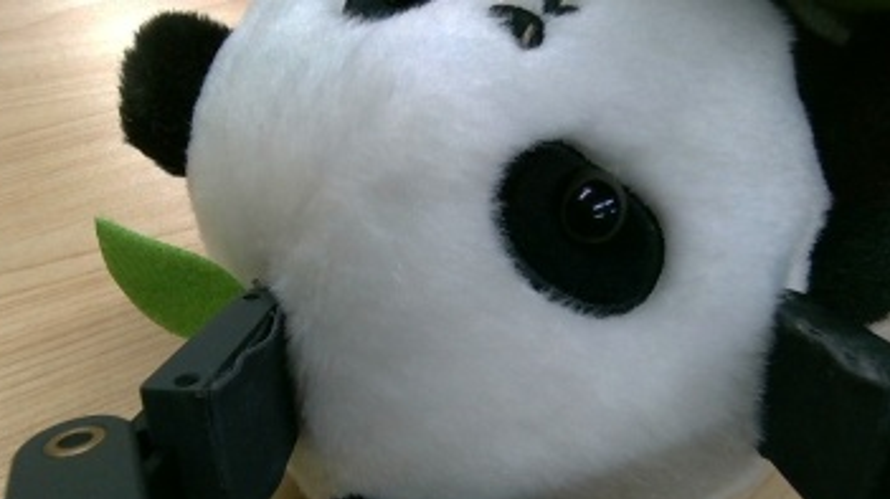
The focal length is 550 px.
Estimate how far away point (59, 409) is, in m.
0.13
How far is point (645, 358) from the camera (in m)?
0.08
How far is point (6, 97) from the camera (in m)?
0.18
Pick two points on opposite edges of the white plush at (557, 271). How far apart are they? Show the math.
Actual size ≈ 9.3 cm
Endpoints: (234, 271), (802, 271)
Apparent size = 802 - 234 = 568 px
